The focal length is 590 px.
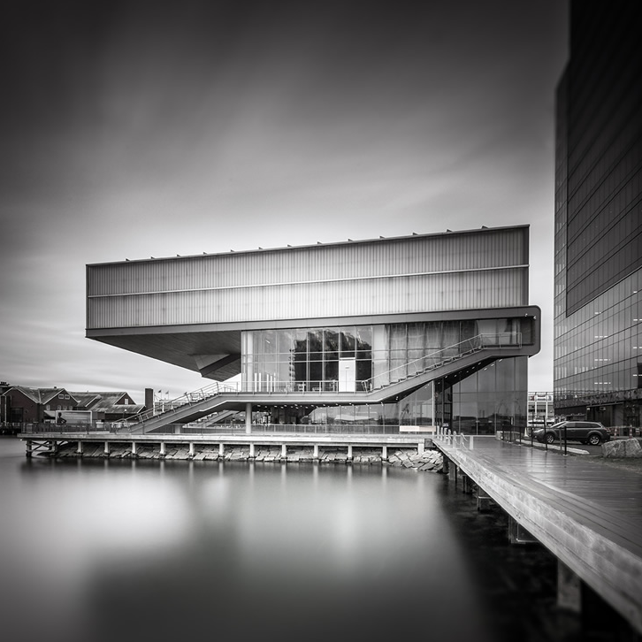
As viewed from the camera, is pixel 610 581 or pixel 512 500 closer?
pixel 610 581

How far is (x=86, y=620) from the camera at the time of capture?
1207 centimetres

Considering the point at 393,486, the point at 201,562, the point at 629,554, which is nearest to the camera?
the point at 629,554

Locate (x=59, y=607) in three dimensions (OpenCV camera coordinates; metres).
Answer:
(-5.71, 6.25, 12.88)

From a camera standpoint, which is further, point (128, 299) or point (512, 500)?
point (128, 299)

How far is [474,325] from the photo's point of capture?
43892 millimetres

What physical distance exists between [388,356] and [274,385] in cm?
964

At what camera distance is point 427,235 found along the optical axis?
44601 millimetres

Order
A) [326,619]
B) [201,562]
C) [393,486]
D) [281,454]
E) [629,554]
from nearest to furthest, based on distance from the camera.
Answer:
[629,554] → [326,619] → [201,562] → [393,486] → [281,454]

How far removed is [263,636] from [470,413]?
37.1 metres

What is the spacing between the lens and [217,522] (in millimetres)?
21544

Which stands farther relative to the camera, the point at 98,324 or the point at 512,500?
the point at 98,324

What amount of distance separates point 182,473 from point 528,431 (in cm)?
2561

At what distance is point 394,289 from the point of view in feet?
150

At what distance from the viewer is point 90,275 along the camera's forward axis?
5304 centimetres

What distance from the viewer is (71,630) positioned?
11654 millimetres

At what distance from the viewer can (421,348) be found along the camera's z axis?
146 feet

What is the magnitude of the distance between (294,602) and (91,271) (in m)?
46.2

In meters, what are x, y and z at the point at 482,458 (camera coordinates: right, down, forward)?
(5.58, 4.75, 20.15)

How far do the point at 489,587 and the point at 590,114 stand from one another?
76.9m

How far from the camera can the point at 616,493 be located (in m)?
11.9

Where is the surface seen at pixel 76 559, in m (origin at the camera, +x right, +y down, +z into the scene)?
(-7.00, 6.82, 16.87)

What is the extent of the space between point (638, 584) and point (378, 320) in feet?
128
